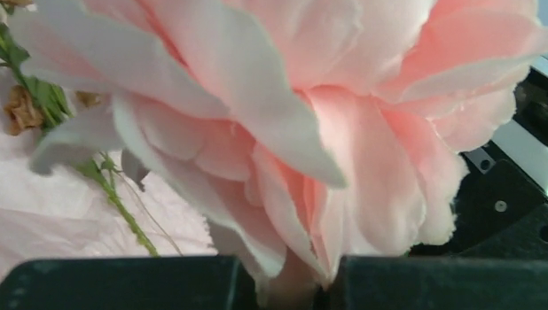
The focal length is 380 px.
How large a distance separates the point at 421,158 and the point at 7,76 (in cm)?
47.5

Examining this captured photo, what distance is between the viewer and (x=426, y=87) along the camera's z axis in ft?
0.226

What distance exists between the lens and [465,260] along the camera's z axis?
32 mm

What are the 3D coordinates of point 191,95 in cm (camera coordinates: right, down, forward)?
(-1.5, -1.1, 7.1)

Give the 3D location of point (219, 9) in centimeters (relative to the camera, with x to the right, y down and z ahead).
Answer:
(-0.9, -2.5, 6.7)

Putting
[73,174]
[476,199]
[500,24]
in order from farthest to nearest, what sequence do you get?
[73,174] → [476,199] → [500,24]

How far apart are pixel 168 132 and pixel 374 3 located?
0.043 meters

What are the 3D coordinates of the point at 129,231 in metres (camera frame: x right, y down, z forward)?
(-0.162, 0.087, 0.453)

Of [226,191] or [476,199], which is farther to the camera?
[476,199]

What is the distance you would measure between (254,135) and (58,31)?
1.61 inches

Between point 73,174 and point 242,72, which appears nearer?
point 242,72

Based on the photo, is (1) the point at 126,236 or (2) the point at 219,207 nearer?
(2) the point at 219,207

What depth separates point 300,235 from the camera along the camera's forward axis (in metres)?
0.071

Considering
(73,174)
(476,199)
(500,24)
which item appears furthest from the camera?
(73,174)

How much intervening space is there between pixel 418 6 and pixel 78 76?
64 millimetres

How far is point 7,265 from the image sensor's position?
0.335m

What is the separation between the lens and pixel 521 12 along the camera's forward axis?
0.066 meters

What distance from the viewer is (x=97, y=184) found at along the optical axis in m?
0.445

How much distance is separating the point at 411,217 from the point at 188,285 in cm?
4.9

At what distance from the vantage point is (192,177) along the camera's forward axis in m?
0.070

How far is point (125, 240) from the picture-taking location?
44.5cm

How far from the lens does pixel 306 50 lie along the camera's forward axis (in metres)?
0.067
